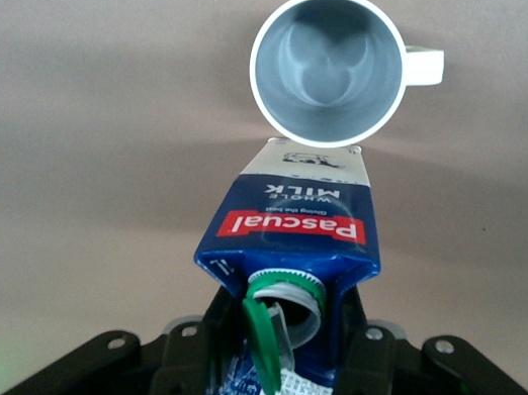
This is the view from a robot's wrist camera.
[request] The cup width, in mm? Reply in plain English.
[reply] Somewhere near 81 mm.
[request] How far away from the viewer does the dark blue milk carton sit, in mm? Reply in plain English.
[reply] It's roughly 157 mm from the lens.
